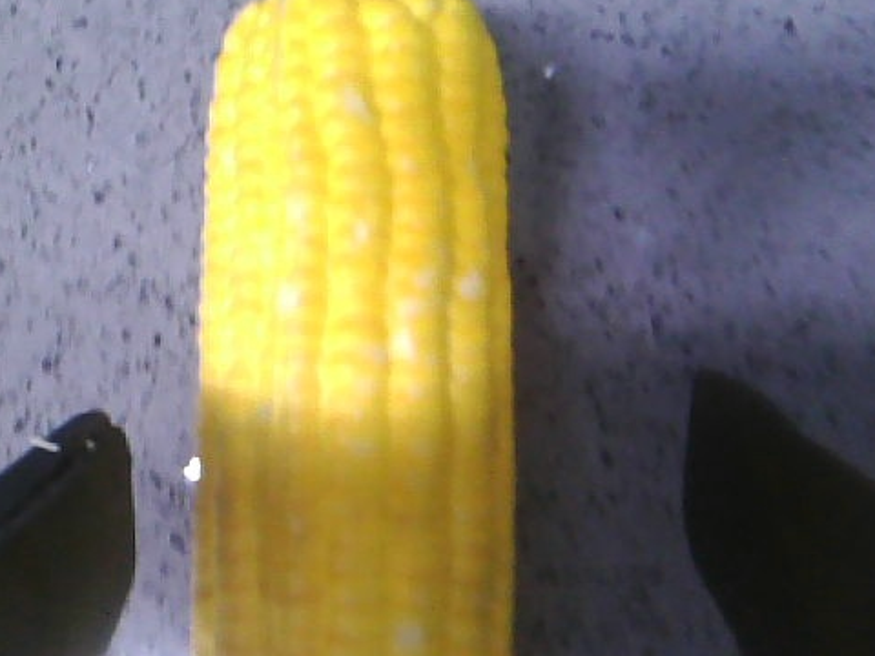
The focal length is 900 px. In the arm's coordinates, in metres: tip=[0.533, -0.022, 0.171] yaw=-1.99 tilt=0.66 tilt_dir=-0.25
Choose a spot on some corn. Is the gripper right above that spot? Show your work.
Corn: pixel (356, 494)
Where the gripper would land: (428, 474)
Offset right in the image ≈ -0.010 m
Offset up in the image ≈ -0.002 m
Image right, in the arm's axes = (cos(yaw), sin(yaw)) = (cos(-1.99), sin(-1.99)) = (-0.407, -0.913)
Image up, in the arm's axes = (-sin(yaw), cos(yaw)) = (0.913, -0.407)
Move = offset right * image right + offset up * image up = -0.010 * (-0.407, -0.913) + (-0.002) * (0.913, -0.407) = (0.002, 0.010) m
Target = tip + move = (0.533, -0.022) + (0.002, 0.010) = (0.535, -0.012) m
Distance to move = sqrt(0.002^2 + 0.010^2) = 0.010 m
Lined up (within 0.02 m)? 0.010 < 0.02, so yes
